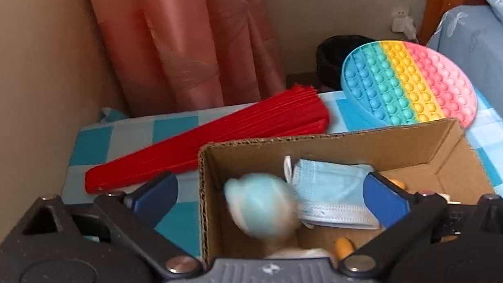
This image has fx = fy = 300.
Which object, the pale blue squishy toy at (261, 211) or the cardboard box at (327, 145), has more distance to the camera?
the cardboard box

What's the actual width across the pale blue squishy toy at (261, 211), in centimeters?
5.0 centimeters

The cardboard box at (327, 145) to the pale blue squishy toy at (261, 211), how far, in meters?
0.078 meters

